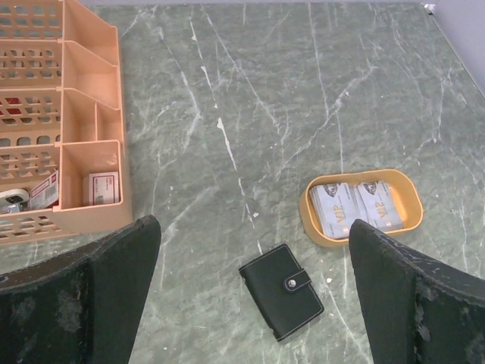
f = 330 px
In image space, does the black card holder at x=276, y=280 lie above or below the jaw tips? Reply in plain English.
In the picture, the black card holder at x=276, y=280 is below the jaw tips.
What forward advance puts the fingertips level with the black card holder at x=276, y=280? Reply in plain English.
0.096 m forward.
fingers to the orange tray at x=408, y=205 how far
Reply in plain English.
Looks like 0.448 m.
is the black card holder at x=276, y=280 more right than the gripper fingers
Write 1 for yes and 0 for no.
1
